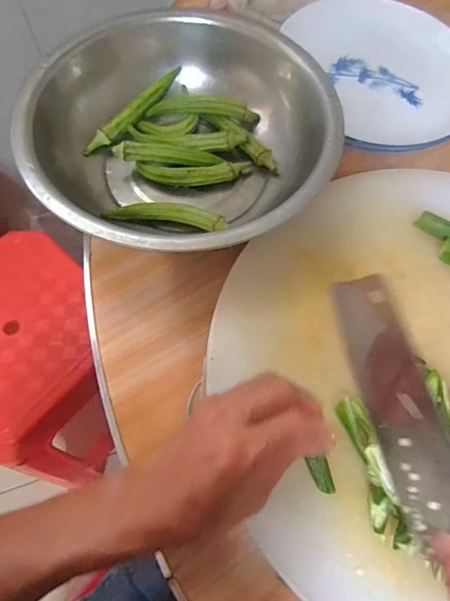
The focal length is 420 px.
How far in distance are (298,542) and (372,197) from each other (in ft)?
0.998

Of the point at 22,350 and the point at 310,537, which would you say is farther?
the point at 22,350

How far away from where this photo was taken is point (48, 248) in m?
0.682

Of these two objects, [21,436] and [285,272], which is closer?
[285,272]

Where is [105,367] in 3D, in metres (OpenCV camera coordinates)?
(-0.106, 0.059, 0.377)

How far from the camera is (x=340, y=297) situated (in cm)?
28.5

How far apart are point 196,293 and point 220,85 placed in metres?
0.255

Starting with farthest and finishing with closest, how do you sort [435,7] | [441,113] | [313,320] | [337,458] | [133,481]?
[435,7]
[441,113]
[313,320]
[337,458]
[133,481]

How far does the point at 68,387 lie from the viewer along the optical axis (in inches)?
24.78

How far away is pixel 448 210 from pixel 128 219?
1.042ft

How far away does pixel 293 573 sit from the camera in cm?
29.6

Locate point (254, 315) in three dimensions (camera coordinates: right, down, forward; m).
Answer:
(0.026, 0.013, 0.367)

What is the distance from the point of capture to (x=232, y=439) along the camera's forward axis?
25.4 cm

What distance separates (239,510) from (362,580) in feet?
0.348

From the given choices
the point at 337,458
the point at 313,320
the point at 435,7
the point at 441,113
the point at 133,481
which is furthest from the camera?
the point at 435,7

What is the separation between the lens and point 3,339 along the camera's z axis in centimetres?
64.9

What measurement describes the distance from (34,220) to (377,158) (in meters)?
0.886

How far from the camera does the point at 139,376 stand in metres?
0.374

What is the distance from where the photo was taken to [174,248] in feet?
1.093

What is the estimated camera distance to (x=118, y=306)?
15.59 inches

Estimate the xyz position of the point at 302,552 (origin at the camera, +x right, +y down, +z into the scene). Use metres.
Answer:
(0.055, 0.179, 0.301)

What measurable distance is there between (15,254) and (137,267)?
369 mm

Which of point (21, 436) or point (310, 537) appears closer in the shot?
point (310, 537)
